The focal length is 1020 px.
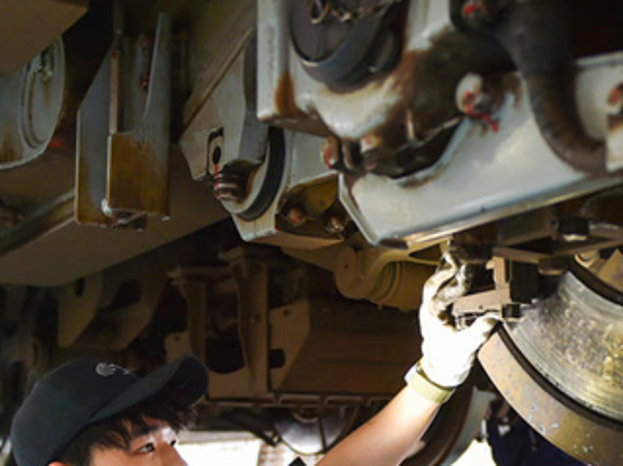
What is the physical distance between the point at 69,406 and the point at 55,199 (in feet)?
3.49

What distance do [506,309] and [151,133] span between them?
77cm

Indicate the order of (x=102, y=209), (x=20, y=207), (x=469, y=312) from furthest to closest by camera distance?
(x=20, y=207) → (x=102, y=209) → (x=469, y=312)

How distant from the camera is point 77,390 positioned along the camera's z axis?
1.88 metres

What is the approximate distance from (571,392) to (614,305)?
0.56 ft

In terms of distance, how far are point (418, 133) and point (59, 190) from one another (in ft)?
5.80

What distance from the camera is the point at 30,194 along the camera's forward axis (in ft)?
9.28

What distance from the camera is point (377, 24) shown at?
117cm

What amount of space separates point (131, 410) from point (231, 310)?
1.67 metres

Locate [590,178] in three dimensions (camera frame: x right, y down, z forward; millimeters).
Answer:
(277, -55, 996)

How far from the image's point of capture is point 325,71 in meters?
1.23

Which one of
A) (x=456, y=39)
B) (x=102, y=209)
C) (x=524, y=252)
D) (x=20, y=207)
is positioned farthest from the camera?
(x=20, y=207)

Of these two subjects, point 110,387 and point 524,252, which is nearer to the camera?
point 524,252

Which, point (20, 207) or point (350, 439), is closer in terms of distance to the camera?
point (350, 439)

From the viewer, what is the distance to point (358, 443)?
198 centimetres

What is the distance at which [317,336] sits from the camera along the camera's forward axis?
305 cm

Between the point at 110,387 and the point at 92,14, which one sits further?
the point at 92,14

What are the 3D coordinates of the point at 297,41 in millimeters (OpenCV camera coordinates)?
(-12, -230, 1283)

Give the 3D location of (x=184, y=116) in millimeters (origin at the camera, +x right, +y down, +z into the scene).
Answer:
(-226, -212, 1971)

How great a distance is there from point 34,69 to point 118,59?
1.35ft

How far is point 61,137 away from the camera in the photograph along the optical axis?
7.58ft

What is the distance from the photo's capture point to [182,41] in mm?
2010

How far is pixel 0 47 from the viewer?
2040mm
